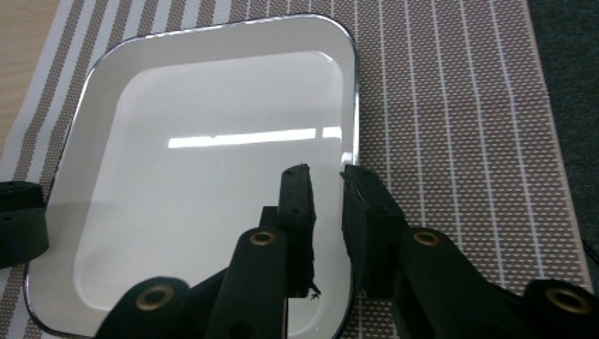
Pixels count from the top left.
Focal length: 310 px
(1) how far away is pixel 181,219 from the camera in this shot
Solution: 0.151 m
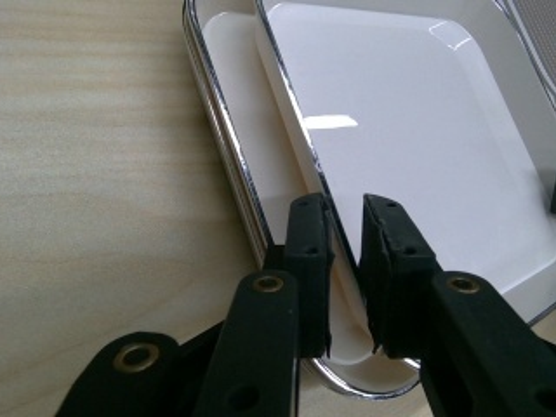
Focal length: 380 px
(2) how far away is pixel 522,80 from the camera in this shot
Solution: 0.183 m
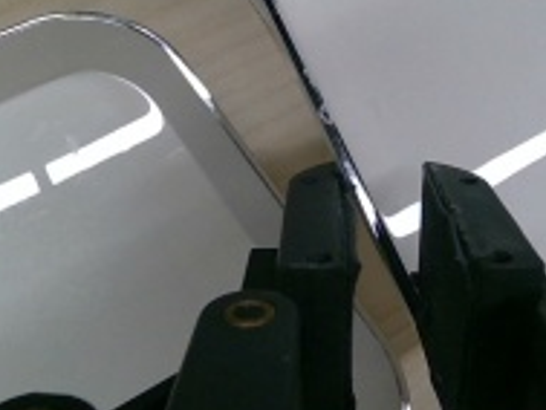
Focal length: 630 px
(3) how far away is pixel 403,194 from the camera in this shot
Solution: 0.111 m
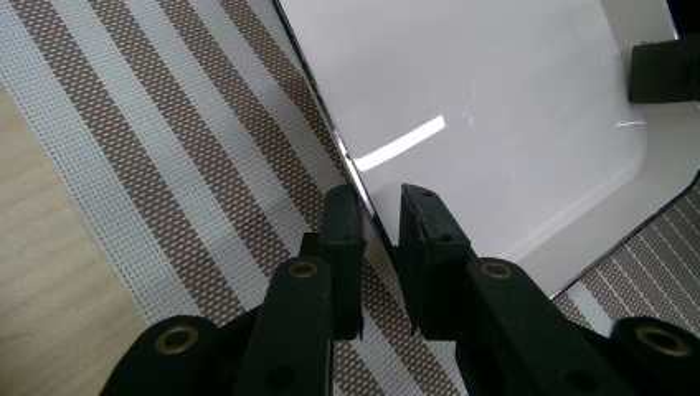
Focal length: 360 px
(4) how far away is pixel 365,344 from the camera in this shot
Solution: 0.126 m
